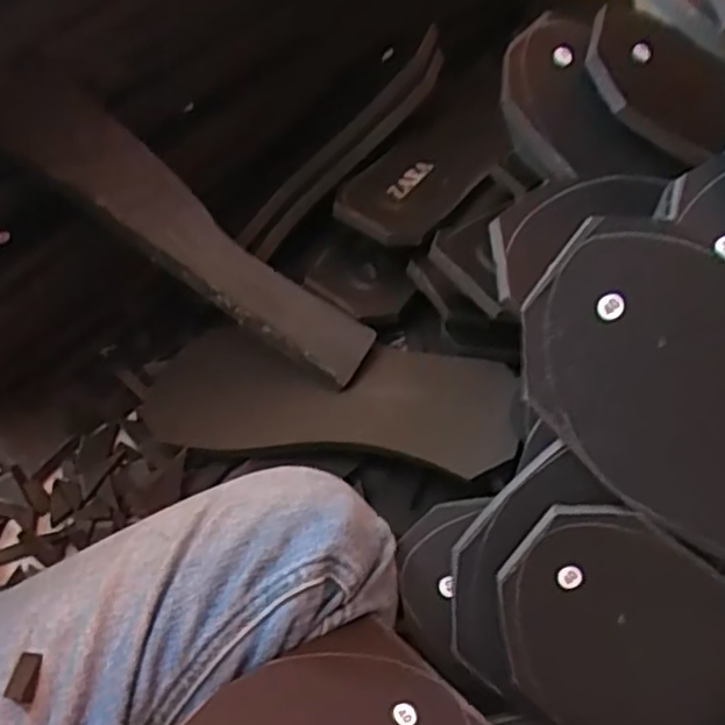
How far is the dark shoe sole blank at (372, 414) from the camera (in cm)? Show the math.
Edges: (145, 395), (517, 435)
Physical size ~ 24.0 cm
Apparent size = sqrt((517 - 145)**2 + (435 - 395)**2) = 374 px
Focal length ~ 760 px
Distance = focal length * physical size / apparent size = 760 * 24.0 / 374 = 48.8 cm
